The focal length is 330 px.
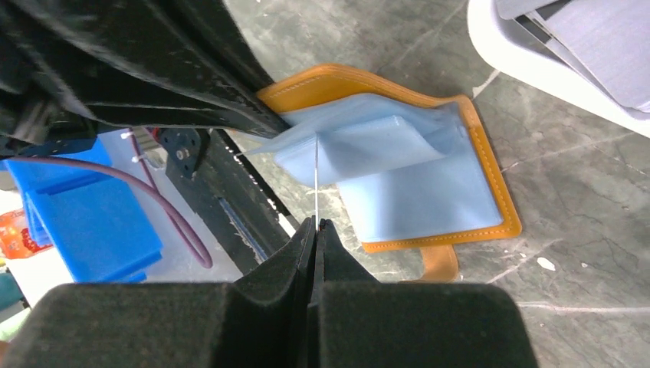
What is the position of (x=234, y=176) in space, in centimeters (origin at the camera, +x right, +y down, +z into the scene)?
(-9.1, -0.5, 31.4)

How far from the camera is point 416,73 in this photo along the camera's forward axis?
0.17 m

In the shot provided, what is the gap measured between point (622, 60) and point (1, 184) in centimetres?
267.0

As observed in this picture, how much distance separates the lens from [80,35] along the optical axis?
0.07m

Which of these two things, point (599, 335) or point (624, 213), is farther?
point (599, 335)

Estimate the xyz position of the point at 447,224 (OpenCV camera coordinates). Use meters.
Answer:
(0.064, 0.023, 0.184)

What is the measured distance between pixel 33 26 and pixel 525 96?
17.0 centimetres

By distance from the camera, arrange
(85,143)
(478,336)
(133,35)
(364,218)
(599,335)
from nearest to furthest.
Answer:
(478,336) → (133,35) → (599,335) → (364,218) → (85,143)

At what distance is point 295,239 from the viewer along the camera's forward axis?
0.11 meters

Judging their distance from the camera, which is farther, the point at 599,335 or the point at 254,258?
the point at 254,258

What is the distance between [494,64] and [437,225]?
9.9 cm

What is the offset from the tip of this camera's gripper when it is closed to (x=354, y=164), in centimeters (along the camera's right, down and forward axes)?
(1.7, -2.7, 1.0)

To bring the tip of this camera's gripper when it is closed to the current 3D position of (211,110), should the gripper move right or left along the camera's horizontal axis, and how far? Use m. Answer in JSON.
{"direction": "left", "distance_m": 0.045}

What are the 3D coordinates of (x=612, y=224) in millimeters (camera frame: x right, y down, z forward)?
(122, 18, 142)

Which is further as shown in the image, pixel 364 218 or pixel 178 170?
pixel 178 170

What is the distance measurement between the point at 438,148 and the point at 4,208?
102.13 inches

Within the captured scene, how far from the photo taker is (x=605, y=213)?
0.14m

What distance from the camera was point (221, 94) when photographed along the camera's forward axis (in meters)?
0.12

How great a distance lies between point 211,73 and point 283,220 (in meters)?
0.19

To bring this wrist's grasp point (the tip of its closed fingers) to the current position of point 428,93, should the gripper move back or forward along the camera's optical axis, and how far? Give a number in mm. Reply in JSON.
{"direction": "forward", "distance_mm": 24}

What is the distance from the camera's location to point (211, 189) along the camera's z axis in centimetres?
34.0

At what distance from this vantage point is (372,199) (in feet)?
0.69

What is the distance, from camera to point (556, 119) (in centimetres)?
14.2

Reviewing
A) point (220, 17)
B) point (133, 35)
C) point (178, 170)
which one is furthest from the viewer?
point (178, 170)

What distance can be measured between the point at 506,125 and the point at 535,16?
0.06 meters

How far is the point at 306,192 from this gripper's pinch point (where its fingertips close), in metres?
0.11

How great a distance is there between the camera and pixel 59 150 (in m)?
0.29
